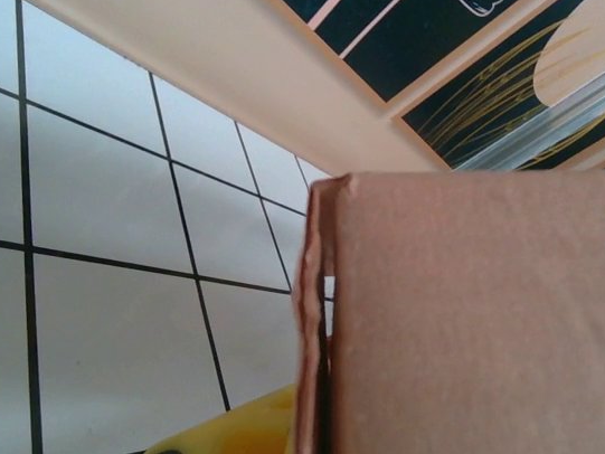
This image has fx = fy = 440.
The depth of the point at (366,131) is 593 mm.
The segment joining the point at (366,131) and the point at (506,47) has a length of 200 mm.
Looking at the point at (311,6) and the point at (506,47), the one further back is the point at (506,47).
Ranking the point at (471,158) and the point at (279,155) by depth, the farther comes out as the point at (471,158).
The point at (426,113) has a depth from the camera of 605 mm.
